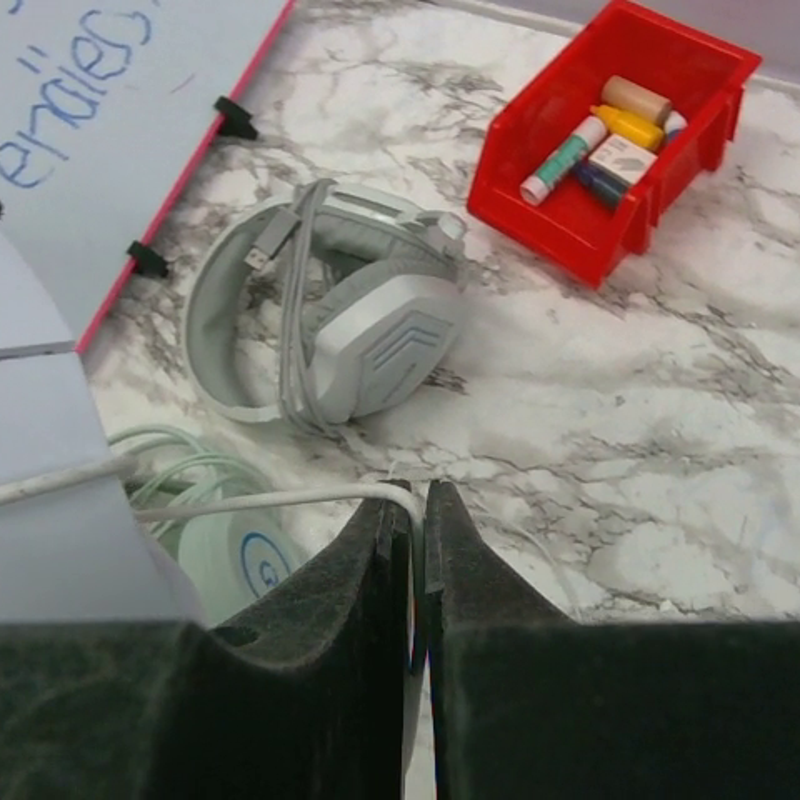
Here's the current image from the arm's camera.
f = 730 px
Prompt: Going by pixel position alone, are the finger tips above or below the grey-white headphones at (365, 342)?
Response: below

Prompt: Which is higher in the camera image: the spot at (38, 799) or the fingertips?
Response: the fingertips

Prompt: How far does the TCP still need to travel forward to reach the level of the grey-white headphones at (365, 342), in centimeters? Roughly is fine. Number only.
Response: 22

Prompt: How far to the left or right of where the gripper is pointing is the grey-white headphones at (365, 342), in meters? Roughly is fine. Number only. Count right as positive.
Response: -0.04

